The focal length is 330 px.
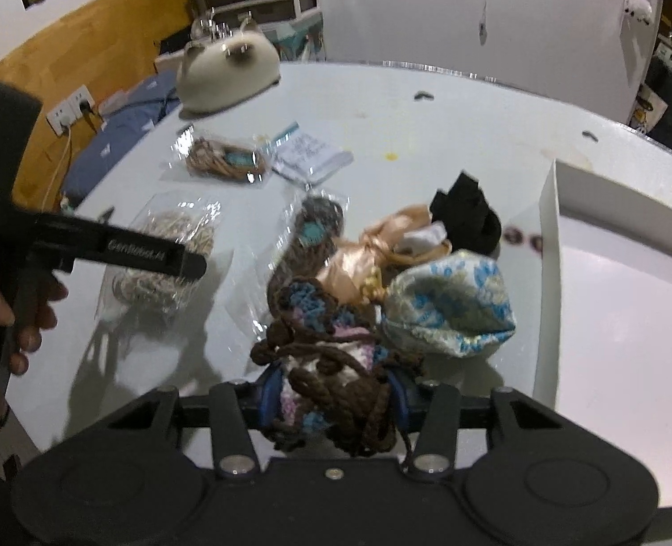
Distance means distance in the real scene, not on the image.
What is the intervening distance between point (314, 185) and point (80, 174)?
0.75 meters

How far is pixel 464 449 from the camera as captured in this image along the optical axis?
6.78 inches

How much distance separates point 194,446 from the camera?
0.632ft

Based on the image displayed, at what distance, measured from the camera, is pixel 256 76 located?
448 millimetres

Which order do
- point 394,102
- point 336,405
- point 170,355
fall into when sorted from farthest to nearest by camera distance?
point 394,102
point 170,355
point 336,405

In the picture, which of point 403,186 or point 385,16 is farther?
point 385,16

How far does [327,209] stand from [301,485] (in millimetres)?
249

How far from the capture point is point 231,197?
1.080ft

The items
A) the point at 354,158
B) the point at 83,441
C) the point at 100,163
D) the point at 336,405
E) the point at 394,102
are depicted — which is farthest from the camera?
the point at 100,163

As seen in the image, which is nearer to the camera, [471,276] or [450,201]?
[471,276]

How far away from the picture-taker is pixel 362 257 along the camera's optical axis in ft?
0.72

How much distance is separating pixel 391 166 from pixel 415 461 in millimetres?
313

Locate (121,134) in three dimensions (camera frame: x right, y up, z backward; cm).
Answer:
(-57.2, 37.8, -69.7)

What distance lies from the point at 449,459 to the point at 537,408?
0.110 ft

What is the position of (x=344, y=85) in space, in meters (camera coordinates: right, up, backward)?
(0.013, 0.291, -0.457)

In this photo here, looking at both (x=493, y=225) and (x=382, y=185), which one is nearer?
(x=493, y=225)

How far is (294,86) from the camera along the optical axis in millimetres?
475

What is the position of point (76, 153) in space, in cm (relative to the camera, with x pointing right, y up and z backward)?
(-82.3, 39.1, -76.2)

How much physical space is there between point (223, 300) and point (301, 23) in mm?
997

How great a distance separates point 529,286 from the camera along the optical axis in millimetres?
234

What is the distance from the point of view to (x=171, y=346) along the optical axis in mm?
239

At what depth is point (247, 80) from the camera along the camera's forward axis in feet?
1.45

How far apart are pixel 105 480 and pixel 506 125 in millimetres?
479
